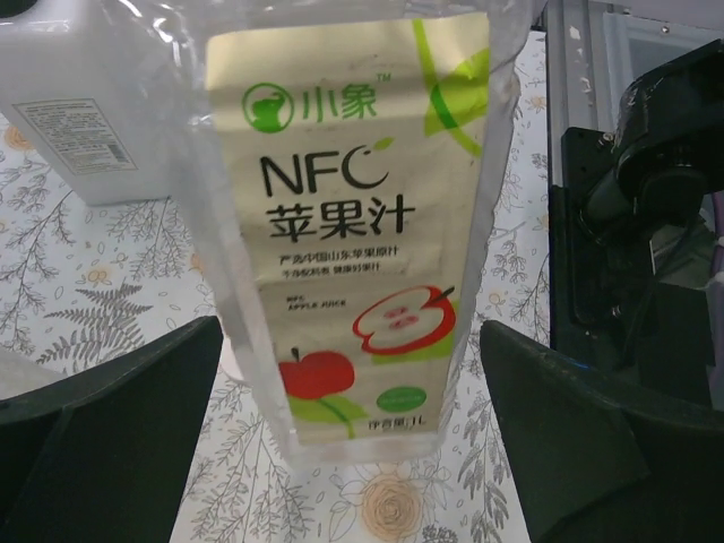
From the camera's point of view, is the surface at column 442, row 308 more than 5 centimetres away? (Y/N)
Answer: Y
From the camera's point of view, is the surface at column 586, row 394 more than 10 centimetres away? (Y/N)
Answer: N
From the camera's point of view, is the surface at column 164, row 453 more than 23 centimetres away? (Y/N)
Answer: N
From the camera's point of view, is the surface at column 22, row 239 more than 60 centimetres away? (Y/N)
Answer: N
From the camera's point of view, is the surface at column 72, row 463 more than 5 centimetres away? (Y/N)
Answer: Y
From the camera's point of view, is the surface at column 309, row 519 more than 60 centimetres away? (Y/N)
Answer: N
